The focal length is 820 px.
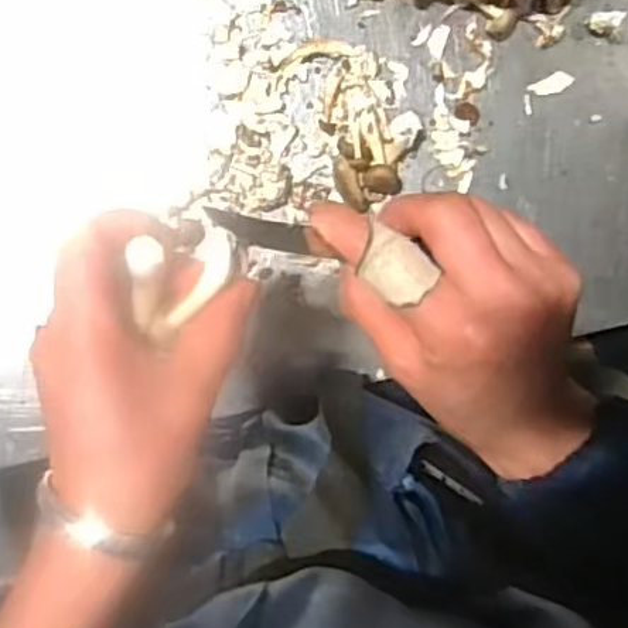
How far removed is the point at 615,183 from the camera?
2.154ft

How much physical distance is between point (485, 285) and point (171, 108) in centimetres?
35.5

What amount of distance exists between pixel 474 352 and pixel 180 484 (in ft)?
0.401

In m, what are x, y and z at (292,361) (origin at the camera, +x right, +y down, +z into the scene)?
(-0.020, 0.036, 0.684)

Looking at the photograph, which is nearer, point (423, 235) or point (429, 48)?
point (423, 235)

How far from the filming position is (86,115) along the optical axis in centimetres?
60.2

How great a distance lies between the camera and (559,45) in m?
0.634

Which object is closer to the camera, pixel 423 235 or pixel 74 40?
pixel 423 235

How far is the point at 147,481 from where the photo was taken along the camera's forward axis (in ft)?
1.008

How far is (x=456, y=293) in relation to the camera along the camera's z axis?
32.8 cm

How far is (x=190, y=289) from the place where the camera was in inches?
13.03

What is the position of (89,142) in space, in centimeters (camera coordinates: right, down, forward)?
(-17.3, -13.3, 60.6)

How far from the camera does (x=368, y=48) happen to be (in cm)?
61.2

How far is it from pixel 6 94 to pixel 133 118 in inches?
3.93

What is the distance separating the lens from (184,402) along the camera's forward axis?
12.34 inches

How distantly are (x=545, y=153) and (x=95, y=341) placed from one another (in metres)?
0.456

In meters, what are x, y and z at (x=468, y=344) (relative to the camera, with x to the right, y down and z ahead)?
(0.058, 0.010, 0.323)

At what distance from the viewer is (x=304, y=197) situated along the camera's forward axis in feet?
2.036

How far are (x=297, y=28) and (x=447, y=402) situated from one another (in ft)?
1.195

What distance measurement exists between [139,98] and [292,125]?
0.119 metres
